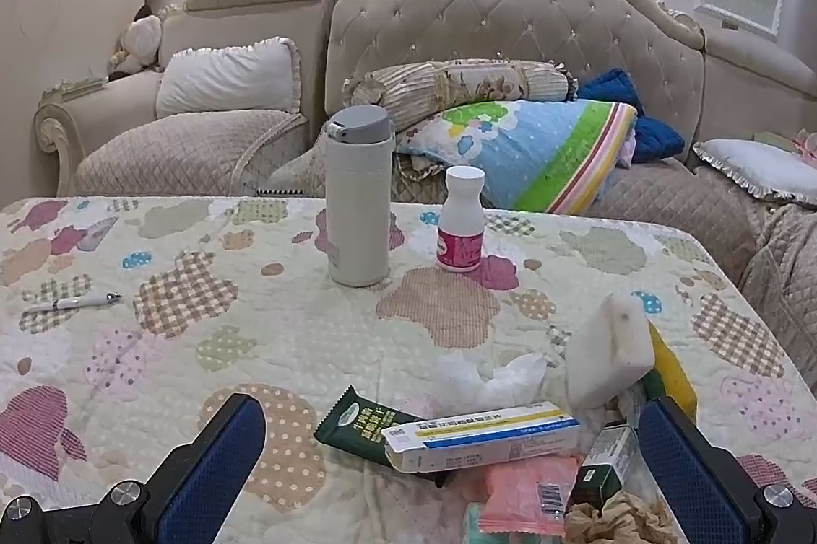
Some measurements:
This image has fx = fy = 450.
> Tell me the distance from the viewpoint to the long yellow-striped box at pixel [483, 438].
approx. 254 mm
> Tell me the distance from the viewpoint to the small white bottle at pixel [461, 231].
approx. 460 mm
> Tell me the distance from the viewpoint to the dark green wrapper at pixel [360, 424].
approx. 291 mm
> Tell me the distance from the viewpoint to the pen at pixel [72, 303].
approx. 359 mm
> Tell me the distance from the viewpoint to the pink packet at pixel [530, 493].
approx. 226 mm
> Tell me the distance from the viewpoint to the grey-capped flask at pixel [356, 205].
approx. 397 mm
